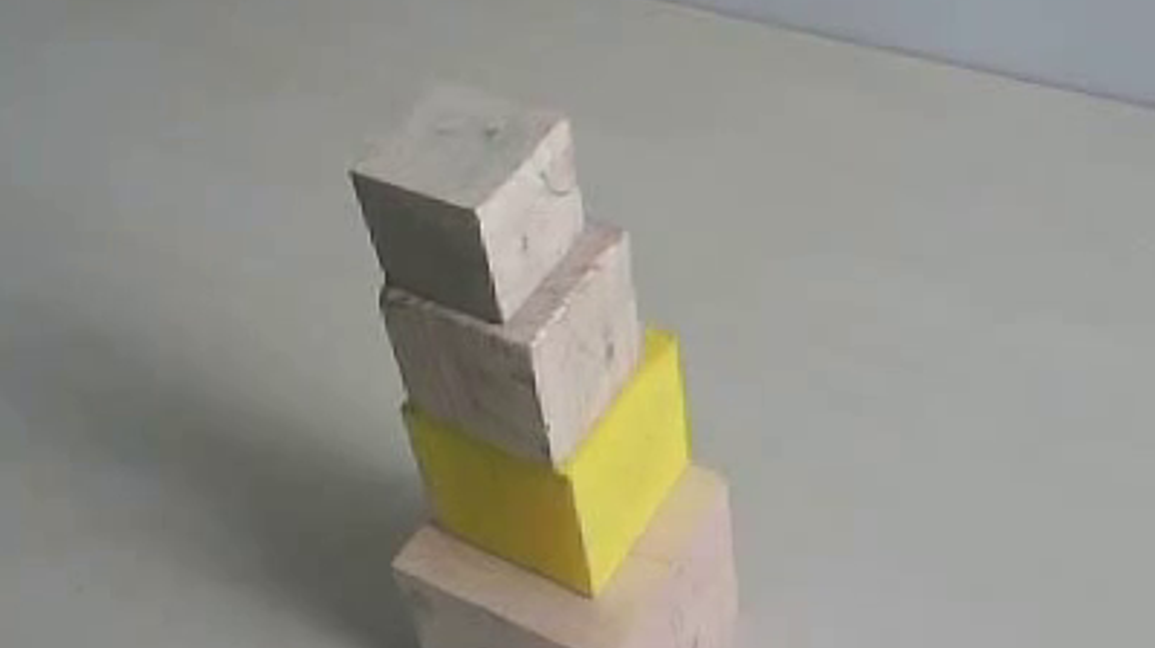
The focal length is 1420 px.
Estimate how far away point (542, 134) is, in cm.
34.6
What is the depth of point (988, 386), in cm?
58.7
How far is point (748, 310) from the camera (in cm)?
63.5
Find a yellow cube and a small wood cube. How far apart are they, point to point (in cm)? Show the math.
Yellow cube: at (568, 522), depth ≈ 40.9 cm
Small wood cube: at (470, 201), depth ≈ 33.3 cm
Difference across the image ≈ 8.4 cm
Depth difference = 40.9 - 33.3 = 7.6 cm
Total distance = √(difference across the image² + depth difference²) = √(8.4² + 7.6²) = 11.3 cm
